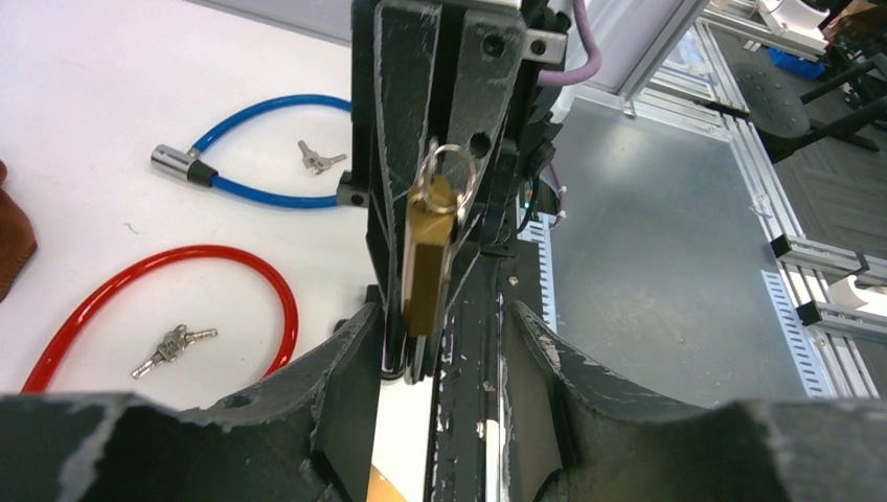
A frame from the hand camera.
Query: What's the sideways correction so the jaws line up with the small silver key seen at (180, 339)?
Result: left by 22.7 cm
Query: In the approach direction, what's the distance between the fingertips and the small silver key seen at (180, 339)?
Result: around 10.7 cm
